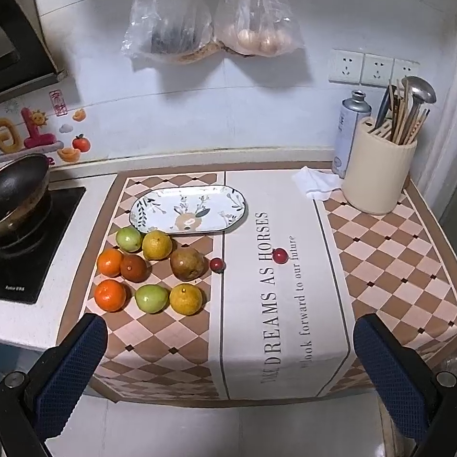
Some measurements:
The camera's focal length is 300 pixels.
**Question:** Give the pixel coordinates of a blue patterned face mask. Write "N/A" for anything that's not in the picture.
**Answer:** N/A

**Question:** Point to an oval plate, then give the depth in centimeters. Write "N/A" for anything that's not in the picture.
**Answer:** [228, 205], 72cm

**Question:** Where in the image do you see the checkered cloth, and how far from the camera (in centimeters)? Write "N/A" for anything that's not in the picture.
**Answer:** [391, 251], 61cm

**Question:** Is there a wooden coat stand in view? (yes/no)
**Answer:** No

